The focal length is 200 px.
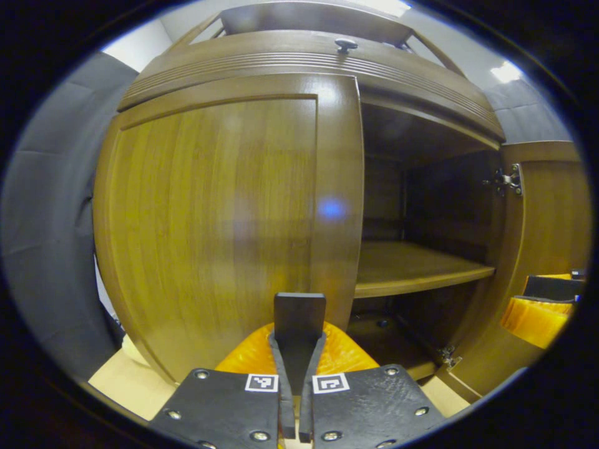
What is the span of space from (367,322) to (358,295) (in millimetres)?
450

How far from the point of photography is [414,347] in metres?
0.354

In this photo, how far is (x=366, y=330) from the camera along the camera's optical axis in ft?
1.565

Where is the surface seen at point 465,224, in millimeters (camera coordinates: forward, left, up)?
(304, -340, 2)

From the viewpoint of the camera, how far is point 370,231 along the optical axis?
0.549m

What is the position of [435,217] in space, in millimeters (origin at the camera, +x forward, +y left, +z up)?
(410, -337, 21)

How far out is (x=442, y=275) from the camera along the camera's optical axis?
0.667 ft

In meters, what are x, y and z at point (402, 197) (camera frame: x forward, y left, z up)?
(0.552, -0.318, 0.095)

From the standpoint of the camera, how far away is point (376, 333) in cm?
45.6

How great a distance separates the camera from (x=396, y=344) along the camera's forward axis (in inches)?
15.31

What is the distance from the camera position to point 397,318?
502mm

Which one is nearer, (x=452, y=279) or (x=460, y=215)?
(x=452, y=279)

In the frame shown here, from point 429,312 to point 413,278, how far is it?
1.010ft

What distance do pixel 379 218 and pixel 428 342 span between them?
1.367 ft

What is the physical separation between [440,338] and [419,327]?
97 mm

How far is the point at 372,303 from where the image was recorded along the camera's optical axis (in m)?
0.569

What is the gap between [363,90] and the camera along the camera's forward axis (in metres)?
0.167

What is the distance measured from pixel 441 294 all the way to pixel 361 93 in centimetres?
47.7
